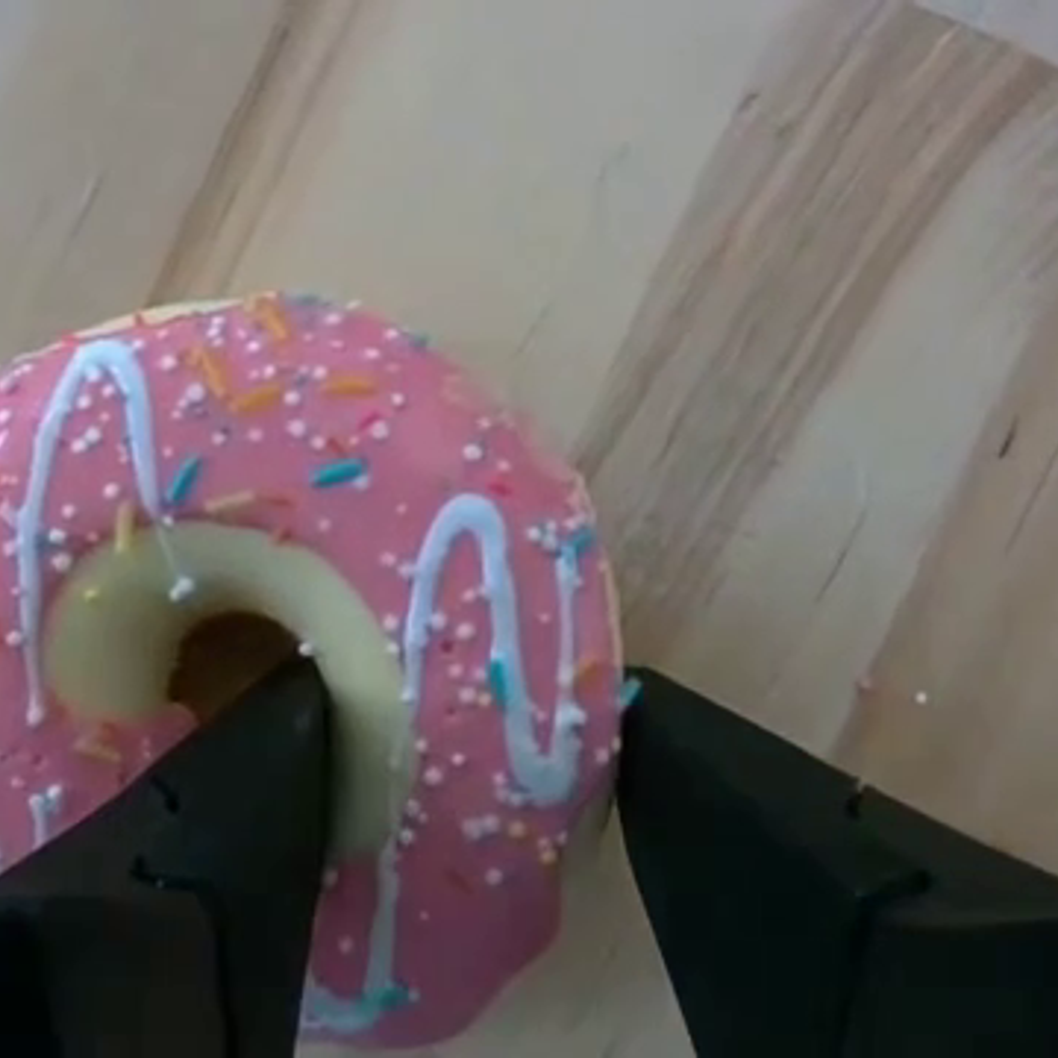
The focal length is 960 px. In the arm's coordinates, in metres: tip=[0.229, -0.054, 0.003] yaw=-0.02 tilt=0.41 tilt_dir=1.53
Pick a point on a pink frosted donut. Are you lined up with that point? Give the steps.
Pink frosted donut: pixel (227, 648)
Where the gripper would land: (482, 703)
Error right in the picture ≈ -0.026 m
Error up in the picture ≈ 0.007 m
Picture right, in the arm's axes = (cos(yaw), sin(yaw)) = (cos(-0.02), sin(-0.02)) = (1.000, -0.020)
Picture up, in the arm's axes = (-sin(yaw), cos(yaw)) = (0.020, 1.000)
Move = error right × picture right + error up × picture up = -0.026 × (1.000, -0.020) + 0.007 × (0.020, 1.000) = (-0.026, 0.008) m
Target = tip + move = (0.229, -0.054) + (-0.026, 0.008) = (0.203, -0.046) m
Distance to move = √((-0.026)² + 0.008²) = 0.027 m
Lined up (within 0.02 m)? 0.027 ≥ 0.02, so no
